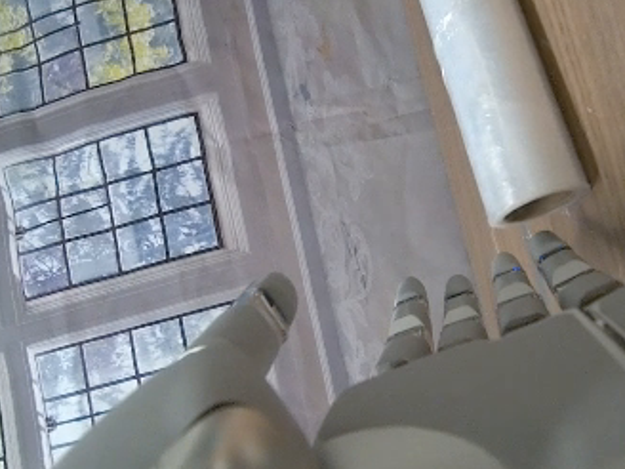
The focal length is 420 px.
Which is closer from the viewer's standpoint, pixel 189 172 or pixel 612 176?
pixel 612 176

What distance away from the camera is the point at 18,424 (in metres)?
0.623

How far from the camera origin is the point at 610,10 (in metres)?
0.125

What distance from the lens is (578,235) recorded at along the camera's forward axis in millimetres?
189

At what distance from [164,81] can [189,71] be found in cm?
3.4

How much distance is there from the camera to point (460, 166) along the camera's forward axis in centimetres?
43.5

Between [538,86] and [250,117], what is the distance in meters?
0.447

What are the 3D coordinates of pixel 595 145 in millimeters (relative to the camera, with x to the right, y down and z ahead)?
(114, -33, 153)

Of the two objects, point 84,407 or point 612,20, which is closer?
point 612,20

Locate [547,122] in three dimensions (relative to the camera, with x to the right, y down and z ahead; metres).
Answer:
(0.100, -0.044, 0.164)

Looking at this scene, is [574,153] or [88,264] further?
[88,264]

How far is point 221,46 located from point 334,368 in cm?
40.9

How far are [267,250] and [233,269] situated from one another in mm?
47

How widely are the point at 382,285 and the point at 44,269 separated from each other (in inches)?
17.08

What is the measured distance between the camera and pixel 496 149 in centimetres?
17.0

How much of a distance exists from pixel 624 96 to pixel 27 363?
0.702m

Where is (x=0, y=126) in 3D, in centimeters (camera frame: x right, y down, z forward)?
(-40.1, -13.1, 66.1)

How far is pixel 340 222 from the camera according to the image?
54.4 centimetres

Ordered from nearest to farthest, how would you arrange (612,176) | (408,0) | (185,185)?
(612,176) → (408,0) → (185,185)

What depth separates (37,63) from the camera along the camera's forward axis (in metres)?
0.655

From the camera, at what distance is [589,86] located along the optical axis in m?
0.147

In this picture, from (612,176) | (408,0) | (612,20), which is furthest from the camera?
(408,0)

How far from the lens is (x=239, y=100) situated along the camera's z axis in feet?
1.904
